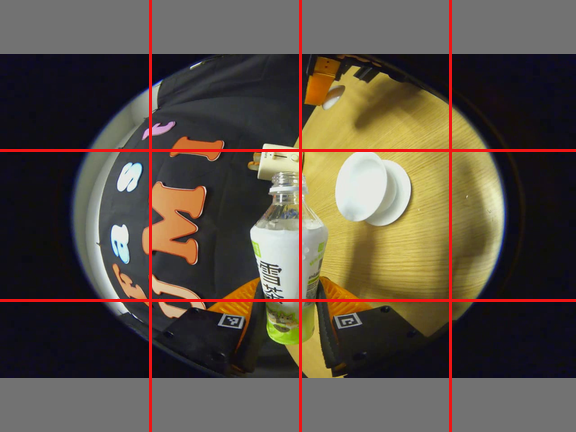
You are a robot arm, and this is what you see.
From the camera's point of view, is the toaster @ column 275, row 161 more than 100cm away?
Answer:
No
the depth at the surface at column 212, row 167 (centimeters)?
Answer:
59.3cm
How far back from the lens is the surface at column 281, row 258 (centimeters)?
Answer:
8.1cm
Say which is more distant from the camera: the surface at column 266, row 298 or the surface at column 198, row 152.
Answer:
The surface at column 198, row 152
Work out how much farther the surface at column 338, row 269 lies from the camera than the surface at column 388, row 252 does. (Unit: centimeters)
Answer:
9.4cm
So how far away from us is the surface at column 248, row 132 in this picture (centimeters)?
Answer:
61.4cm
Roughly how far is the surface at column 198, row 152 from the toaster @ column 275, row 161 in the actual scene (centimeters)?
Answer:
42.2cm
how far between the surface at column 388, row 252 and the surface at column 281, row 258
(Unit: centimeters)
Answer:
12.9cm
